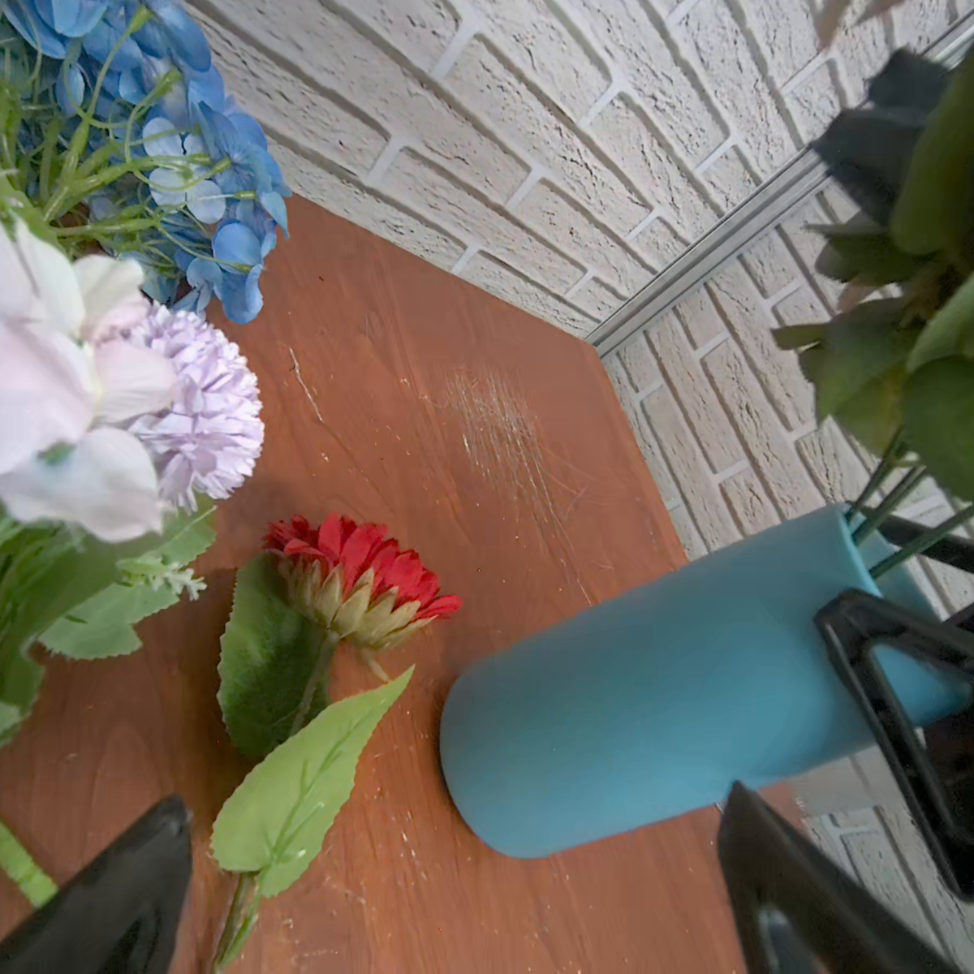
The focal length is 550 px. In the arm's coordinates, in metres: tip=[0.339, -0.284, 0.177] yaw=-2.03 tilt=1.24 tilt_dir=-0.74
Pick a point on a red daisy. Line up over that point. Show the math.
Red daisy: at (367, 573)
Where the gripper would land: (153, 906)
Offset right in the picture ≈ 0.032 m
Offset up in the picture ≈ 0.109 m
Picture right, in the arm's axes = (cos(yaw), sin(yaw)) = (cos(-2.03), sin(-2.03)) = (-0.443, -0.896)
Picture up, in the arm's axes = (-sin(yaw), cos(yaw)) = (0.896, -0.443)
Move = offset right × picture right + offset up × picture up = 0.032 × (-0.443, -0.896) + 0.109 × (0.896, -0.443) = (0.083, -0.077) m
Goal = tip + move = (0.339, -0.284) + (0.083, -0.077) = (0.422, -0.361) m
Distance to move = √(0.083² + (-0.077)²) = 0.113 m
Lined up before the move (within 0.02 m)? 0.113 ≥ 0.02, so no
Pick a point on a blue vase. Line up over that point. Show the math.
Blue vase: at (663, 700)
Where the gripper would land: (153, 906)
Offset right in the picture ≈ 0.133 m
Offset up in the picture ≈ 0.060 m
Picture right, in the arm's axes = (cos(yaw), sin(yaw)) = (cos(-2.03), sin(-2.03)) = (-0.443, -0.896)
Picture up, in the arm's axes = (-sin(yaw), cos(yaw)) = (0.896, -0.443)
Move = offset right × picture right + offset up × picture up = 0.133 × (-0.443, -0.896) + 0.060 × (0.896, -0.443) = (-0.005, -0.146) m
Goal = tip + move = (0.339, -0.284) + (-0.005, -0.146) = (0.334, -0.430) m
Distance to move = √((-0.005)² + (-0.146)²) = 0.146 m
Lined up before the move (within 0.02 m)? 0.146 ≥ 0.02, so no
